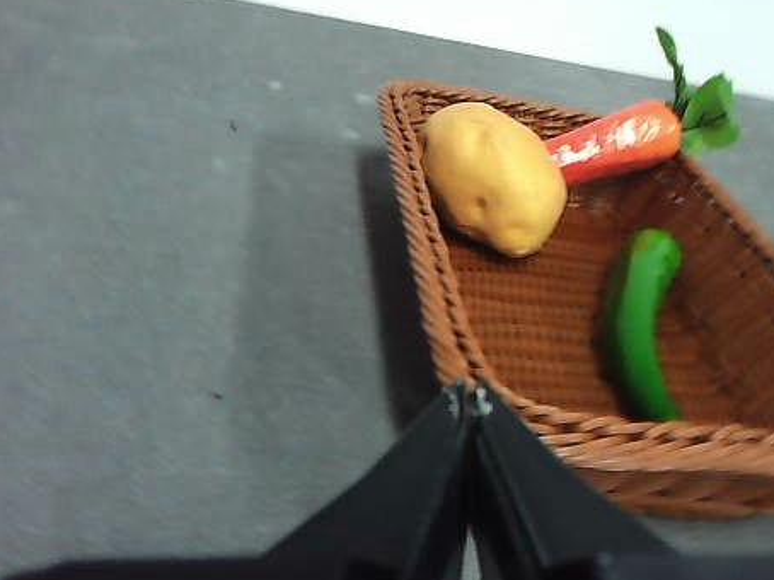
To approach the pepper at pixel 640,324 from the side away from the potato at pixel 491,176, do I come in from the left or right, in the camera view? Answer: Right.
If you crop this photo a little at a time from the bottom edge, which of the pepper at pixel 640,324 or the potato at pixel 491,176 gets cut off first? Answer: The pepper.
If a cover slid in from the right edge of the image, would the potato at pixel 491,176 be hidden after or before the carrot at pixel 614,140? Answer: After.
Using top-left origin pixel coordinates, which of the pepper at pixel 640,324 or the potato at pixel 491,176 has the minimum vertical coordinate? Answer: The potato.
As the camera sees it, are both 'the gripper isn't left of the carrot at pixel 614,140' and 'the carrot at pixel 614,140 isn't right of the gripper' true? Answer: No.
Would nudging the pepper at pixel 640,324 a little to the right in the camera's view make the gap between the pepper at pixel 640,324 and the gripper smaller or larger? Answer: Larger.
